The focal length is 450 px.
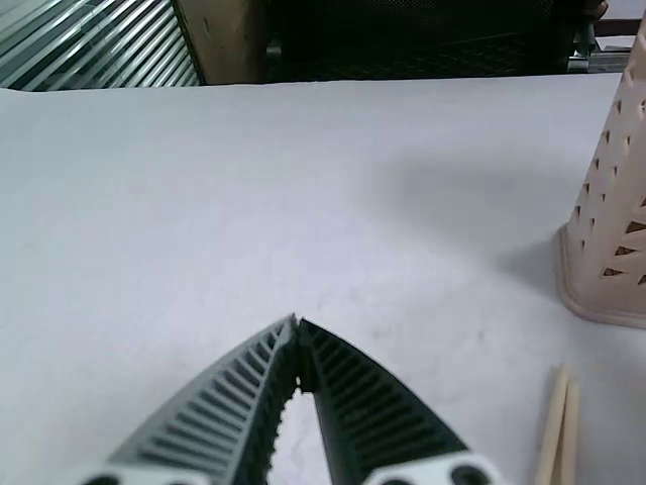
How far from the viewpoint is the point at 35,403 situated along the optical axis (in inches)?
10.45

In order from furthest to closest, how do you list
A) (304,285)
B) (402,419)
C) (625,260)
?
(304,285) > (625,260) > (402,419)

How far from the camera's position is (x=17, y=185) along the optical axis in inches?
17.18

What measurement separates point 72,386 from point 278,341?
21.0 centimetres

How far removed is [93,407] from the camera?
10.14 inches

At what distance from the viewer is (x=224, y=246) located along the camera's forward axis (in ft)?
1.08

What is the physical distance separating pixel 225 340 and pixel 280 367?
0.558 ft

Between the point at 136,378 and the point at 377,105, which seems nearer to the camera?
the point at 136,378

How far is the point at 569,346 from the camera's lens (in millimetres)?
236

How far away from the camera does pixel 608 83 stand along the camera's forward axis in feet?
1.28

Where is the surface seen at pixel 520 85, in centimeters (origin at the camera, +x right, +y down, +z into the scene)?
(17.7, -14.4, 40.9)

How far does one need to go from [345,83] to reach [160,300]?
29.0 cm

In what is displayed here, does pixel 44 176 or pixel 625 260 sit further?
pixel 44 176

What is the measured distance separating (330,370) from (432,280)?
0.603 feet

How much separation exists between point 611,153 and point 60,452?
1.030 feet

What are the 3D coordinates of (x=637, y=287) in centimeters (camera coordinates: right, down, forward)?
(15.3, 2.0, 22.2)

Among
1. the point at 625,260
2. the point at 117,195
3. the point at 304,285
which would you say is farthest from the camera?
the point at 117,195

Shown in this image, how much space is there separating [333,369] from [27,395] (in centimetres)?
24.7

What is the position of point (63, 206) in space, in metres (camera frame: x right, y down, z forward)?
(-0.225, -0.035, 0.399)

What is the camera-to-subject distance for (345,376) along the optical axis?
0.10m

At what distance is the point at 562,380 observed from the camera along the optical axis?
221mm

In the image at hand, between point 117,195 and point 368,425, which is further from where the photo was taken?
point 117,195

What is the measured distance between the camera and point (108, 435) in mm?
244
